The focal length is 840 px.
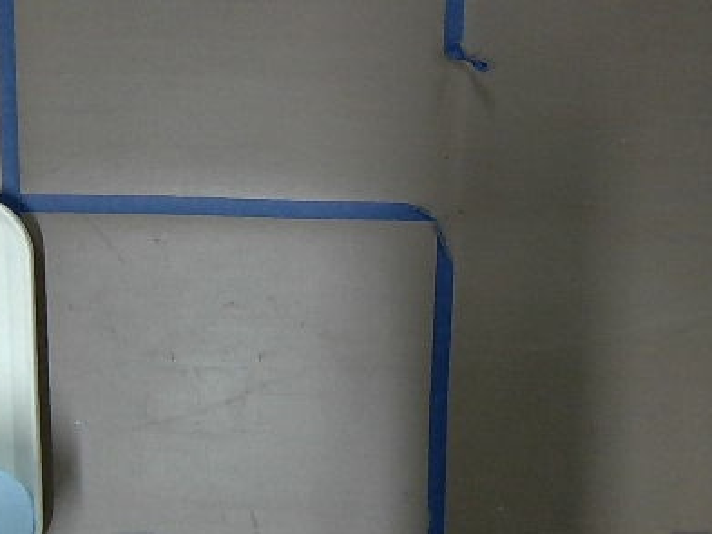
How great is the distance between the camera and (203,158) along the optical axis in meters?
0.455

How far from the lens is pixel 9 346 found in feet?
1.553

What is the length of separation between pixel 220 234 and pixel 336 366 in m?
0.098

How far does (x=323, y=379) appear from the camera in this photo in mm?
473

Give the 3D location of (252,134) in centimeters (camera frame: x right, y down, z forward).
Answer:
(-5.6, -7.1, 45.2)

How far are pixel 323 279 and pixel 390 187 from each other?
0.063 metres

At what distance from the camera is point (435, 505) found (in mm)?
484

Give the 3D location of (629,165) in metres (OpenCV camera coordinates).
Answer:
(0.147, -0.054, 0.450)

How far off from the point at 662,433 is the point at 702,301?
78 mm

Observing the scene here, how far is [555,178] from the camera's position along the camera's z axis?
452 mm

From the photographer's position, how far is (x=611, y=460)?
1.565 feet

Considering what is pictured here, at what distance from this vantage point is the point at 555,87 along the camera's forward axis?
17.49 inches

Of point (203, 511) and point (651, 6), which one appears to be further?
point (203, 511)

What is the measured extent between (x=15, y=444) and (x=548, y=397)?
0.998 feet

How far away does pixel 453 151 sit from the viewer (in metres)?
0.451

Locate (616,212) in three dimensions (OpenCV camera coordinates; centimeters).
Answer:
(14.1, -2.9, 45.4)

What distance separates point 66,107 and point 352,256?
0.572ft

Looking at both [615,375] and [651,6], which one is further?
[615,375]

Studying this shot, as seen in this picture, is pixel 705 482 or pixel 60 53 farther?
pixel 705 482

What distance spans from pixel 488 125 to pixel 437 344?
0.123 meters

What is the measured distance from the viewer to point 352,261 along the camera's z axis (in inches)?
18.18
